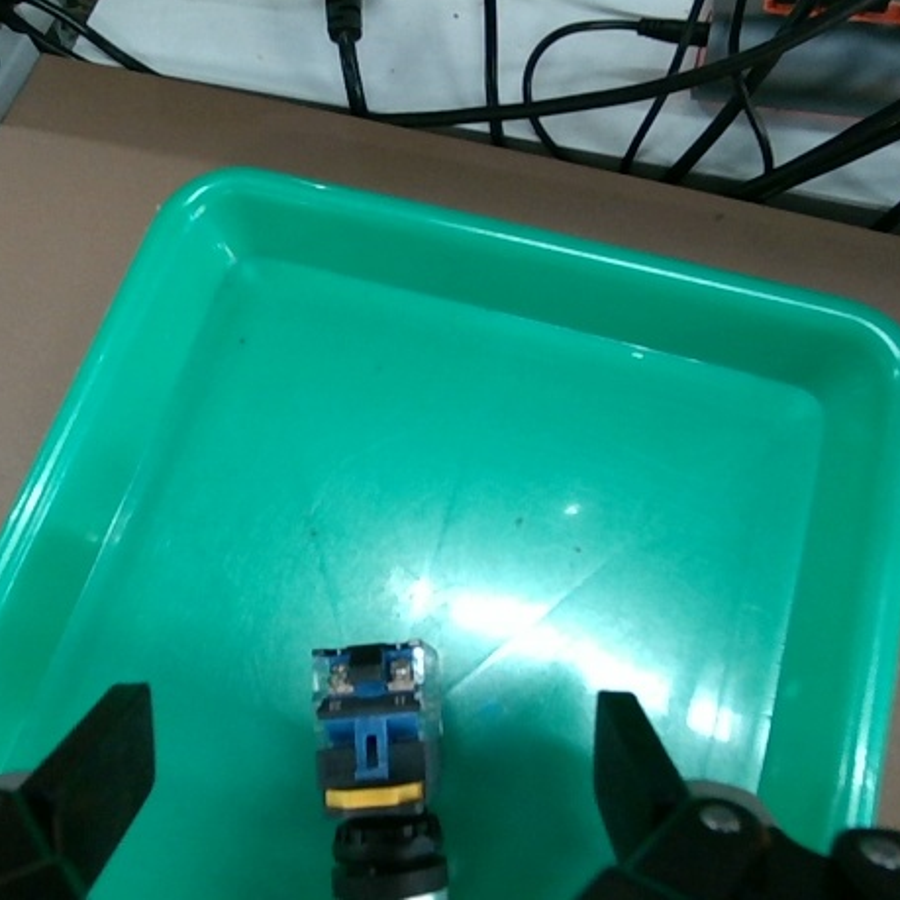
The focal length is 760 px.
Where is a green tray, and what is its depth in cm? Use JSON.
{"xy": [361, 418], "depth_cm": 25.5}
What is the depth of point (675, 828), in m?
0.103
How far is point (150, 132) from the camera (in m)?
0.304
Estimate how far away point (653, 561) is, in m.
0.230
